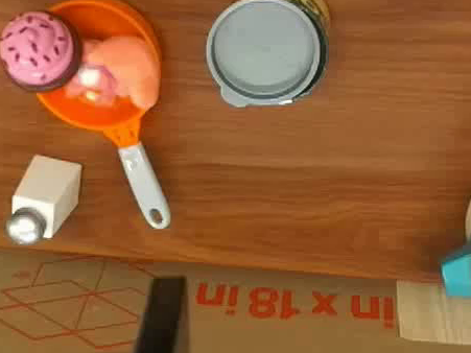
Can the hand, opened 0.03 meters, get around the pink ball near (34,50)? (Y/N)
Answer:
N
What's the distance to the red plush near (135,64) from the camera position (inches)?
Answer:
About 19 inches.
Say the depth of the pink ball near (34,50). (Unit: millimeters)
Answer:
About 444 millimeters from the camera.
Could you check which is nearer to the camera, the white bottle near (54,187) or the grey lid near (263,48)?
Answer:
Pretty sure it's the grey lid.
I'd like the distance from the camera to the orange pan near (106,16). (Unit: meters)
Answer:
Close to 0.48 meters.
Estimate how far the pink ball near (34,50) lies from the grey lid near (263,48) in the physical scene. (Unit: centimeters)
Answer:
Approximately 13 centimeters.
